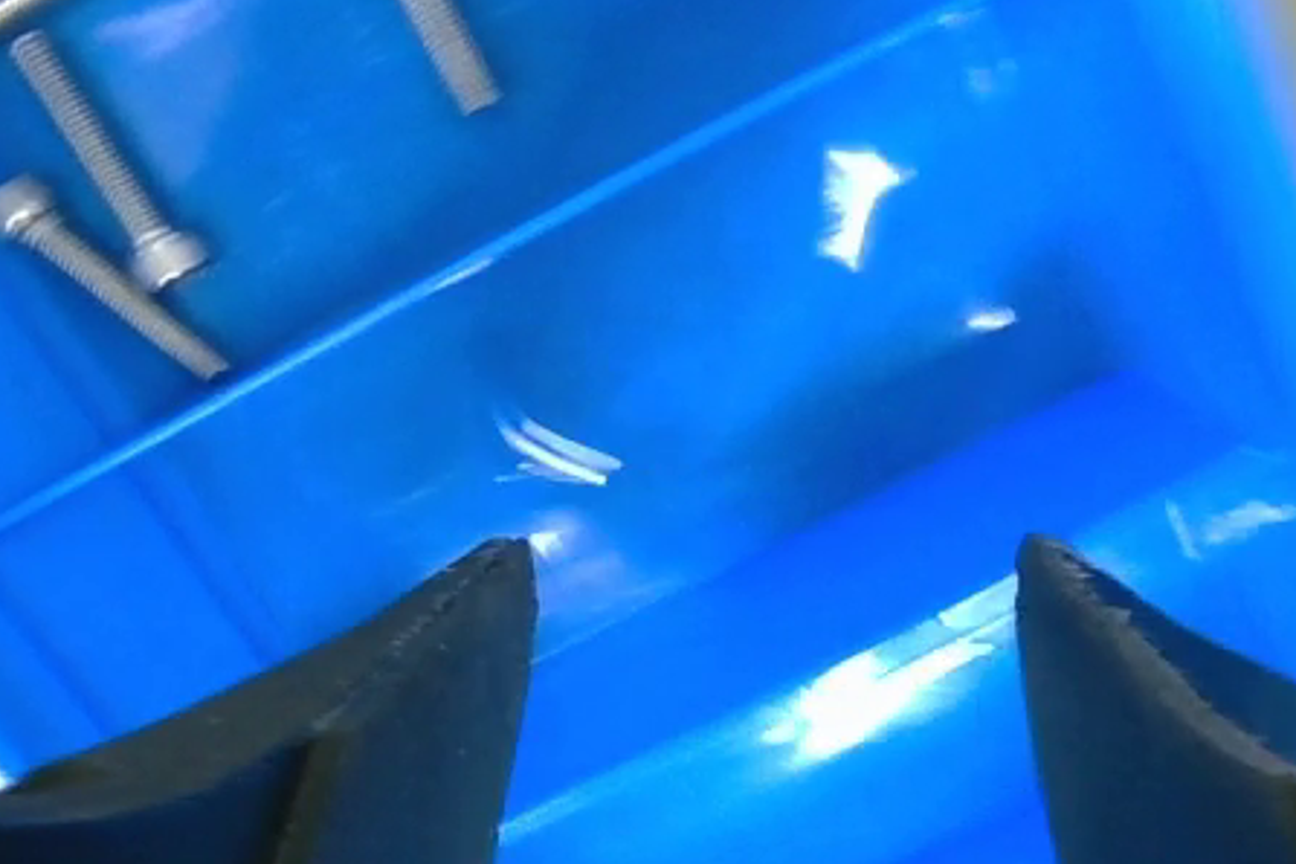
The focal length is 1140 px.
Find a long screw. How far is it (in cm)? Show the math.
Location: (163, 256)
Endpoints: (9, 47), (181, 277)
Span in the image = sqrt((181 - 9)**2 + (277 - 47)**2) = 287 px
True span ~ 4.9 cm
Distance = focal length * true span / span in the image = 1140 * 4.9 / 287 = 19.5 cm
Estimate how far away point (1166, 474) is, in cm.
19.3
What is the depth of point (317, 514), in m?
0.226
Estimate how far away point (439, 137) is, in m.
0.210
